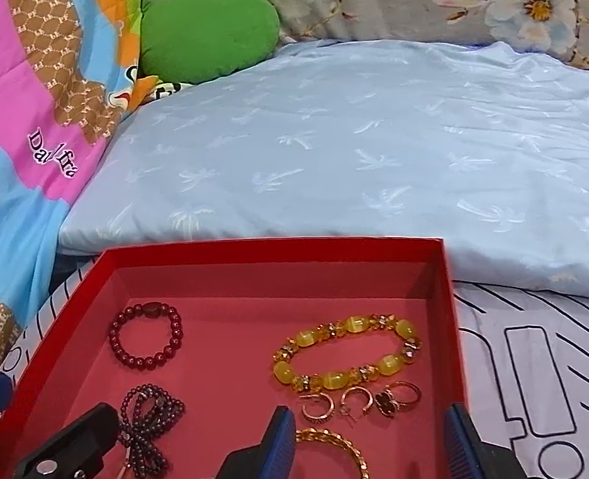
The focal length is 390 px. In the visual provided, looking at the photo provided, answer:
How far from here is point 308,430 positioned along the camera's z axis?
172mm

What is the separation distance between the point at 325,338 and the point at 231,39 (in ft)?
2.635

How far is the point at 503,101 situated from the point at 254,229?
44.4 cm

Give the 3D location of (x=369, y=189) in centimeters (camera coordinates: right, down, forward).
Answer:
(5.7, -4.1, 30.4)

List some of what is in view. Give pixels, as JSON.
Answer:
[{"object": "chunky yellow-stone bracelet", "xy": [345, 360]}, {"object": "little hoop earrings", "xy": [367, 406]}, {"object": "ring", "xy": [399, 398]}]

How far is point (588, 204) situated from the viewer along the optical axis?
25.7cm

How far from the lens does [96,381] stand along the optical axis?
23.0cm

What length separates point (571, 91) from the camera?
560 millimetres

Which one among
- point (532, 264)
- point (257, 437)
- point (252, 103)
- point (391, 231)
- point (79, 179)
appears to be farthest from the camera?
point (252, 103)

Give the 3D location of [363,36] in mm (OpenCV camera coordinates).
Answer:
(145, -522, 885)

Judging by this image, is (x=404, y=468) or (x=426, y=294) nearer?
(x=404, y=468)

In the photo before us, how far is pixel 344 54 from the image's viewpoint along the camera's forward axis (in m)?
0.802

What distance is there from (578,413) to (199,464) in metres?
0.206

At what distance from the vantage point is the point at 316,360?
21.5 cm

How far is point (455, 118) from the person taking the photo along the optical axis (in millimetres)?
427

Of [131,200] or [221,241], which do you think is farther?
[131,200]

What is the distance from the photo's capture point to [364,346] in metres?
0.218

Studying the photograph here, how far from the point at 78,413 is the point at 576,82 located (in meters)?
0.916
